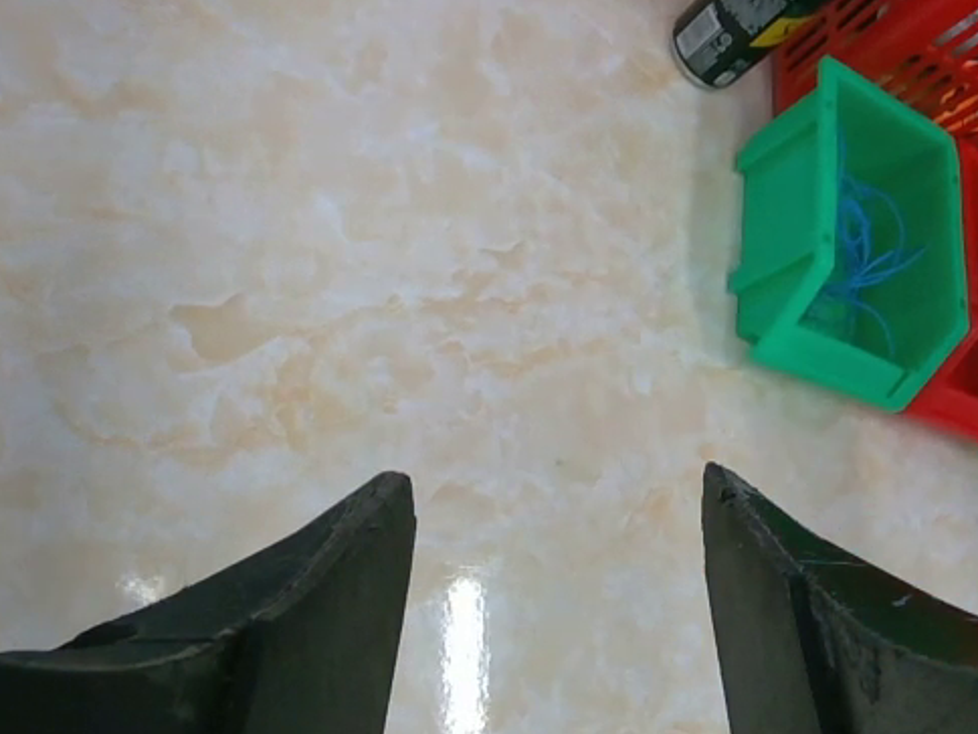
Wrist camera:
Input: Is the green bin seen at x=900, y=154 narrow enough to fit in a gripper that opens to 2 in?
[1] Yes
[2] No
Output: [2]
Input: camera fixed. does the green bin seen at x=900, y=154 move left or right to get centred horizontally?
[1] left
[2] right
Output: [1]
